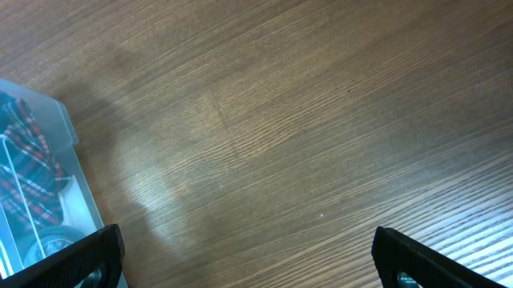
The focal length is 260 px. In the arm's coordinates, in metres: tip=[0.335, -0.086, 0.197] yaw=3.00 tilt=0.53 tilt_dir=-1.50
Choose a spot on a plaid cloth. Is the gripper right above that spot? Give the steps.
Plaid cloth: pixel (43, 178)
Spot straight below the gripper: (276, 188)
Gap right in the image ~ -0.250 m
Gap up in the image ~ 0.010 m
Image right, in the arm's axes = (cos(yaw), sin(yaw)) = (cos(3.00), sin(3.00)) = (-0.990, 0.141)
Image up, in the arm's axes = (-sin(yaw), cos(yaw)) = (-0.141, -0.990)
Move = gap right * image right + gap up * image up = -0.250 * (-0.990, 0.141) + 0.010 * (-0.141, -0.990) = (0.246, -0.045) m
Goal = tip + move = (0.335, -0.086) + (0.246, -0.045) = (0.581, -0.131) m
Distance to move = sqrt(0.246**2 + (-0.045)**2) = 0.250 m
Lined up (within 0.02 m)? 0.250 >= 0.02, so no
